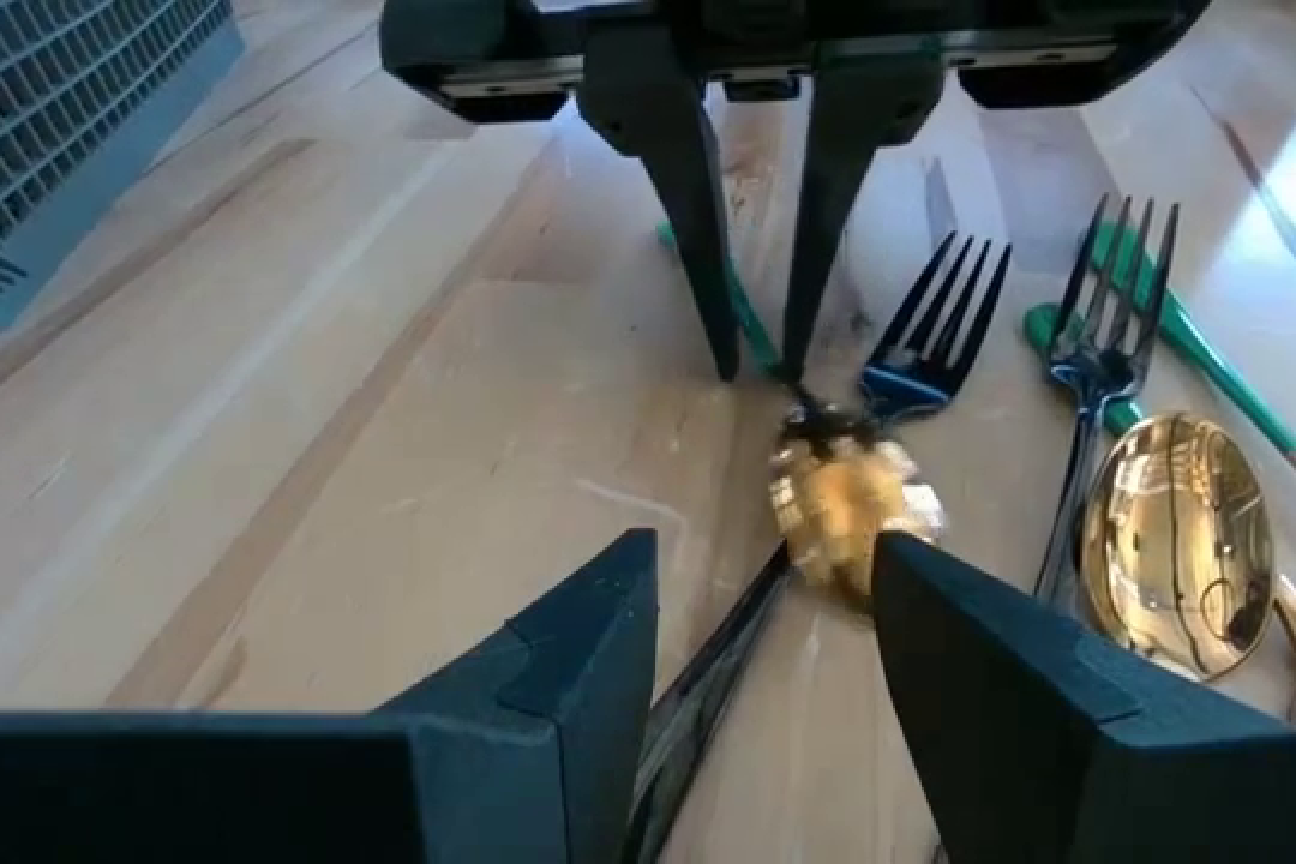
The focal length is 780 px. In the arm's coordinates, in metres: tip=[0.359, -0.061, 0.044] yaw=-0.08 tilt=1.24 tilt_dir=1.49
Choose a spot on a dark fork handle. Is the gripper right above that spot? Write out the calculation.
Dark fork handle: pixel (709, 685)
Spot straight below the gripper: (739, 744)
Error right in the image ≈ -0.005 m
Error up in the image ≈ 0.012 m
Image right, in the arm's axes = (cos(yaw), sin(yaw)) = (cos(-0.08), sin(-0.08)) = (0.997, -0.080)
Image up, in the arm's axes = (-sin(yaw), cos(yaw)) = (0.080, 0.997)
Move = error right · image right + error up · image up = -0.005 · (0.997, -0.080) + 0.012 · (0.080, 0.997) = (-0.004, 0.012) m
New position = tip + move = (0.359, -0.061) + (-0.004, 0.012) = (0.355, -0.049) m
Length of the move = √((-0.004)² + 0.012²) = 0.013 m
Lined up (within 0.02 m)? 0.013 < 0.02, so yes
